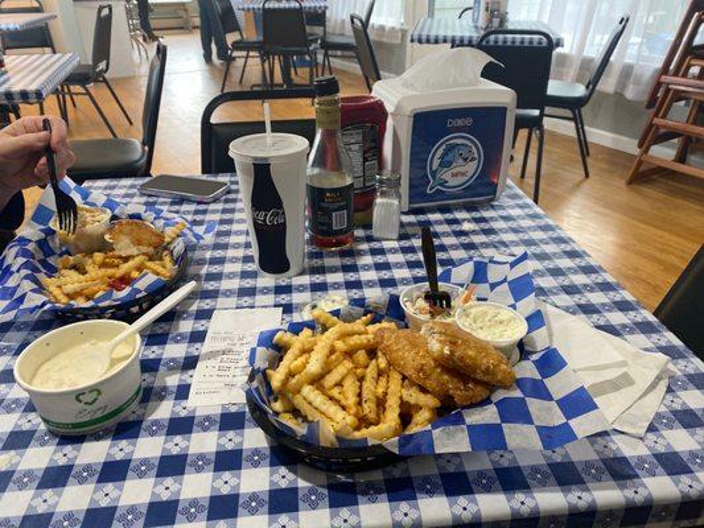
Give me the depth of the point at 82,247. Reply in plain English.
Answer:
About 87.8 cm.
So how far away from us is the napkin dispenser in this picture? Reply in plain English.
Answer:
Close to 99.8 cm.
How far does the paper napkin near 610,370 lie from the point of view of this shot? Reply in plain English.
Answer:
That's 70.0 cm.
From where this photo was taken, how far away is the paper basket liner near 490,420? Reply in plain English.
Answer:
It's roughly 61.1 cm from the lens.
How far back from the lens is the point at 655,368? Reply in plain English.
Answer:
Its depth is about 69.9 cm.
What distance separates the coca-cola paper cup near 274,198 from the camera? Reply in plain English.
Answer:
The depth is 81.1 cm.
